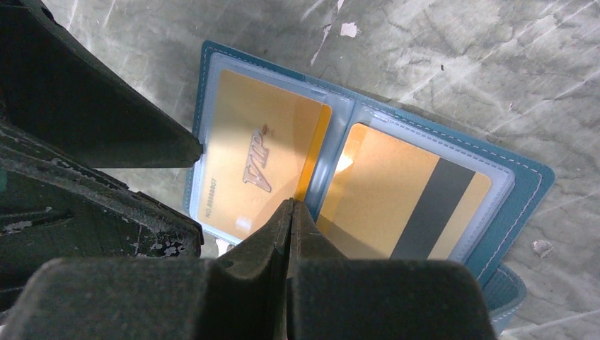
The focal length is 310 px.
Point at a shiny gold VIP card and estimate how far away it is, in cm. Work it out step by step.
Position in the image: (405, 196)
Endpoints: (331, 180), (461, 234)
Size in pixels = sqrt((461 - 331)**2 + (234 - 180)**2) = 141 px
True size ~ 5.4 cm
Depth = focal length * true size / size in pixels = 310 * 5.4 / 141 = 11.9 cm
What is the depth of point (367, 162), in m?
0.124
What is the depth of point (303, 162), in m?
0.141
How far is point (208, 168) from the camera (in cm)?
15.9
